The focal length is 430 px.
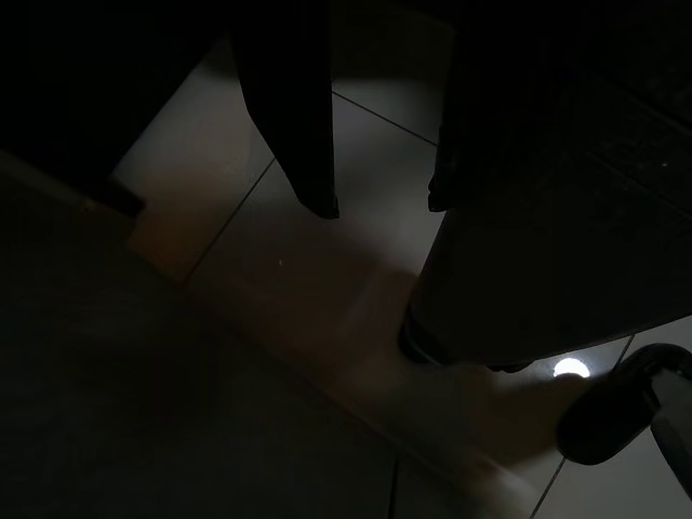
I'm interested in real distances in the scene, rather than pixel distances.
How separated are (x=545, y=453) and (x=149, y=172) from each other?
0.72m

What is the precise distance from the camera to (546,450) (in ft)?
1.74

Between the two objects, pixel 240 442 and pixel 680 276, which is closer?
pixel 680 276

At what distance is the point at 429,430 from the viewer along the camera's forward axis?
0.55 metres

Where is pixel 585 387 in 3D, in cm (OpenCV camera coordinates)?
(30.7, 15.5, 54.1)

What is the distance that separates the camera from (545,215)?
0.10 m

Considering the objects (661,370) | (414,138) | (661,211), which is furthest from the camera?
(414,138)

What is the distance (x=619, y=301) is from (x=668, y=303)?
0.01 m

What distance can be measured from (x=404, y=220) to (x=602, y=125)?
54.8cm

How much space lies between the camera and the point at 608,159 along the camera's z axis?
7.9 cm

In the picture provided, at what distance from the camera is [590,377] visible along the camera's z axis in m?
0.54

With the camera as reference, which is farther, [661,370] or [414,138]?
[414,138]

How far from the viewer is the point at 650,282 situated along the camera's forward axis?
9.4 cm

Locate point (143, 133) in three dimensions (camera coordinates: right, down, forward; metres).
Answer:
(-0.346, -0.228, 0.726)

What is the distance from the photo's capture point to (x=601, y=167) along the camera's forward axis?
0.262ft

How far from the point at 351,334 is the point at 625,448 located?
368 millimetres

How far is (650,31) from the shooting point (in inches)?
2.39

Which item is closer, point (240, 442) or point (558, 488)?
point (240, 442)

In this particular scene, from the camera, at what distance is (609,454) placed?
20.15 inches

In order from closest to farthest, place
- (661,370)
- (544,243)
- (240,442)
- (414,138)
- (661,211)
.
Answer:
(661,211), (544,243), (240,442), (661,370), (414,138)

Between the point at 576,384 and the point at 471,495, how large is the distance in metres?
0.19

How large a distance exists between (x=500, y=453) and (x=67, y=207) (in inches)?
25.97

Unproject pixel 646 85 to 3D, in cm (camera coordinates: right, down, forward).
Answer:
(4.6, -2.8, 6.5)
